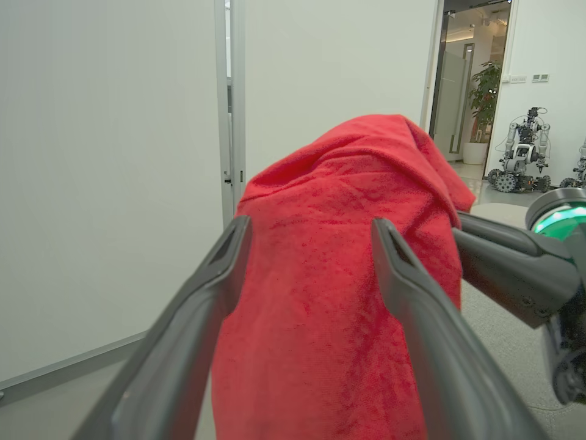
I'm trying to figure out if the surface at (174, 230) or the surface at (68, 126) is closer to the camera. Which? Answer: surface at (68, 126)
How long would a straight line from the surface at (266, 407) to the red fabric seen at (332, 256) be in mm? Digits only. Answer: 62
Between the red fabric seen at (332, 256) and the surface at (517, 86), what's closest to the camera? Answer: red fabric seen at (332, 256)
